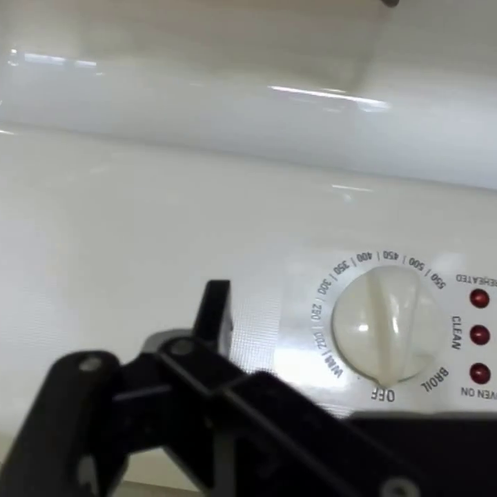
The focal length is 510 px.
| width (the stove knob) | 54 mm |
